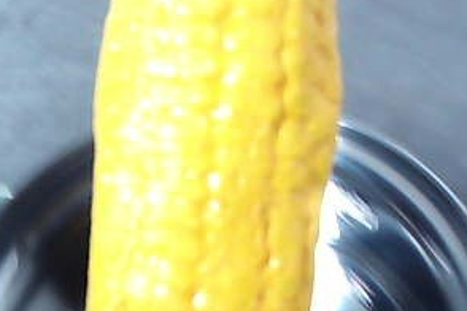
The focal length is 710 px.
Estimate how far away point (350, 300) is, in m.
0.347
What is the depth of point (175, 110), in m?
0.095
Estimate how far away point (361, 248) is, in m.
0.321
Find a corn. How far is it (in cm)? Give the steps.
Position in the image: (213, 213)
Edge pixels: (91, 234), (316, 248)
Apparent size = sqrt((316 - 91)^2 + (248 - 234)^2) = 225 px
True size ≈ 3.3 cm
Distance from the camera = focal length * true size / apparent size = 710 * 3.3 / 225 = 10.4 cm
